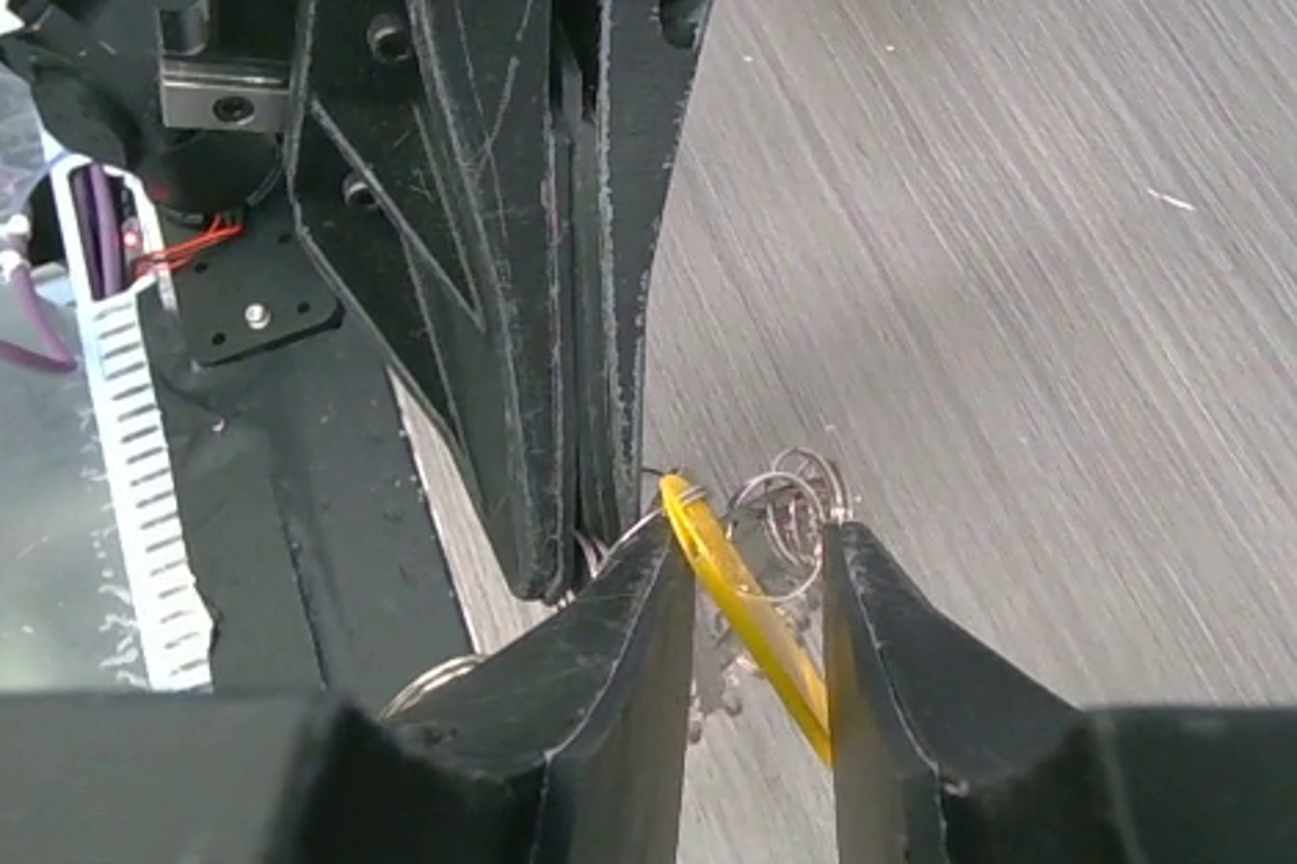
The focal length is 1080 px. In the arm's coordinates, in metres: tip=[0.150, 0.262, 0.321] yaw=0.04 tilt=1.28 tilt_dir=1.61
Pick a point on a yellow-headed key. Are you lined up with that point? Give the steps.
Yellow-headed key: at (768, 636)
Going straight down, the gripper lands at: (777, 754)
Offset right in the image: about 0.001 m
Offset up in the image: about -0.013 m, ignoring height (the point only appears above the landing spot because of the viewpoint)
Image right, in the arm's axes = (cos(yaw), sin(yaw)) = (cos(0.04), sin(0.04)) = (0.999, 0.040)
Image up, in the arm's axes = (-sin(yaw), cos(yaw)) = (-0.040, 0.999)
Move = offset right * image right + offset up * image up = 0.001 * (0.999, 0.040) + (-0.013) * (-0.040, 0.999) = (0.002, -0.013) m
Target = tip + move = (0.150, 0.262) + (0.002, -0.013) = (0.152, 0.249) m
Distance to move = sqrt(0.002^2 + (-0.013)^2) = 0.013 m
Lined up (within 0.02 m)? 0.013 < 0.02, so yes
